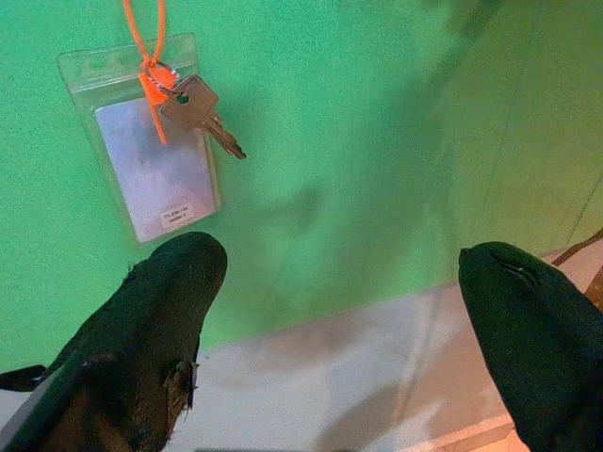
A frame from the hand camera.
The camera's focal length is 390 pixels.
> From where this photo was taken, how far away is the point at <432, 137>?
A: 11.9cm B: 24.6cm
B
> Quick one: depth of the point at <311, 61>?
A: 10.5cm B: 3.0cm C: 5.6cm D: 19.6cm
D
> Quick one: depth of the point at <393, 359>?
A: 28.0cm B: 43.9cm
B
